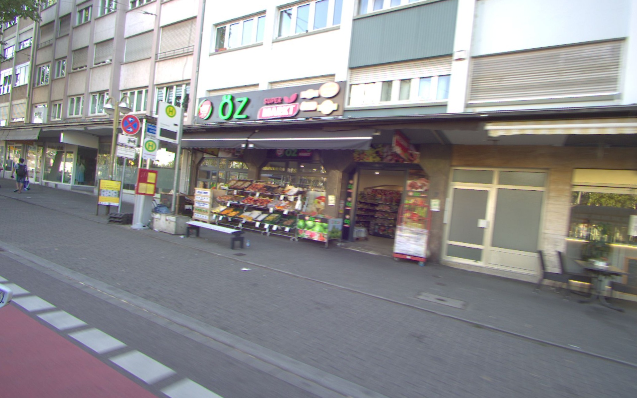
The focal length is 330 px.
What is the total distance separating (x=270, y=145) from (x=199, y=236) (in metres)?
3.31

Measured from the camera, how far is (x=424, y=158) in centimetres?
923

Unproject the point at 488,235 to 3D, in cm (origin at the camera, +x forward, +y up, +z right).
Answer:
(861, -71, 444)

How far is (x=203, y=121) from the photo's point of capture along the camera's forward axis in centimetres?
1158

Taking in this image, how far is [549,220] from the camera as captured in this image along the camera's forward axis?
7820 mm

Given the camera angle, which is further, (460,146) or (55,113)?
(55,113)

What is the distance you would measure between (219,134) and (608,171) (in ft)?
34.4

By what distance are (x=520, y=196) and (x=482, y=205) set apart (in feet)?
2.93

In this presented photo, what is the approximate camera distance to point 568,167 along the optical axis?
765cm

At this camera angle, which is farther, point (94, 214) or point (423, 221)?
point (94, 214)

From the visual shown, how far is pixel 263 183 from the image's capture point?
1282cm

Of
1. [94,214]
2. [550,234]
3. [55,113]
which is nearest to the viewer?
[550,234]

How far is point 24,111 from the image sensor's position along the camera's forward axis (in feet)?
82.0

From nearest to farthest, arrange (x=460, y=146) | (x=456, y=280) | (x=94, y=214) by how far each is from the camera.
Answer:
(x=456, y=280) → (x=460, y=146) → (x=94, y=214)

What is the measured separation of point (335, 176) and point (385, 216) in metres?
4.66

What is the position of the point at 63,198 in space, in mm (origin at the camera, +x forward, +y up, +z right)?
(16398, 467, -12827)

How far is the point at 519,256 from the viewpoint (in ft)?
27.0

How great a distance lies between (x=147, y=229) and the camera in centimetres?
978

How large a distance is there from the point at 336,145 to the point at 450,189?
11.4 ft

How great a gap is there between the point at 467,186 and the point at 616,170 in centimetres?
304

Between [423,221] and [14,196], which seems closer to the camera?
[423,221]

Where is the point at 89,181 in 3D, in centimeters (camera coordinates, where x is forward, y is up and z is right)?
(2529, 193, -1782)

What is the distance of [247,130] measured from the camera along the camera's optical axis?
10.3 meters
